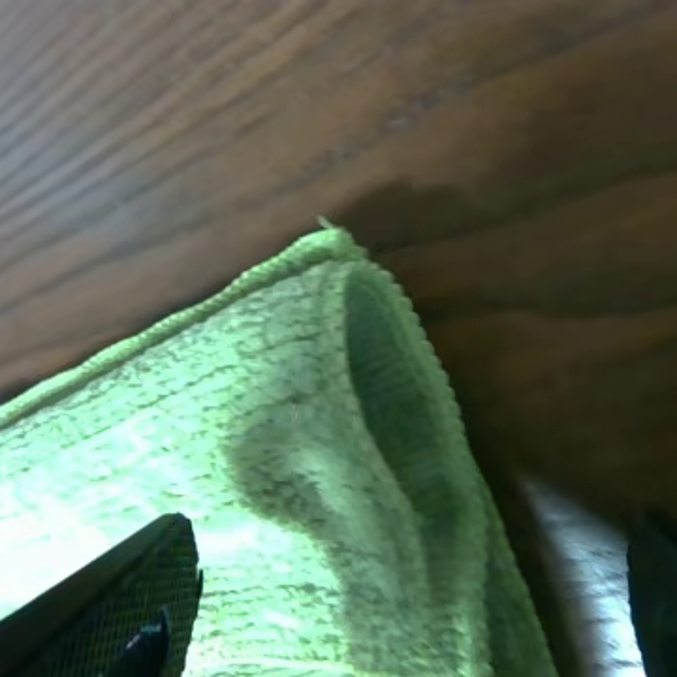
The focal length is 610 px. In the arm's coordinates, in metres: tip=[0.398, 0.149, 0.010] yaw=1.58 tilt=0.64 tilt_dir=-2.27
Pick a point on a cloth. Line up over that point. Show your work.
Cloth: pixel (264, 422)
Spot straight below the gripper: (446, 532)
Error right in the picture ≈ -0.040 m
Error up in the picture ≈ 0.016 m
Picture right, in the arm's axes = (cos(yaw), sin(yaw)) = (cos(1.58), sin(1.58)) = (-0.009, 1.000)
Picture up, in the arm's axes = (-sin(yaw), cos(yaw)) = (-1.000, -0.009)
Move = error right * picture right + error up * picture up = -0.040 * (-0.009, 1.000) + 0.016 * (-1.000, -0.009) = (-0.016, -0.040) m
New position = tip + move = (0.398, 0.149) + (-0.016, -0.040) = (0.382, 0.109) m
Length of the move = sqrt((-0.016)^2 + (-0.040)^2) = 0.043 m
Already lined up (within 0.02 m)? 0.043 >= 0.02, so no
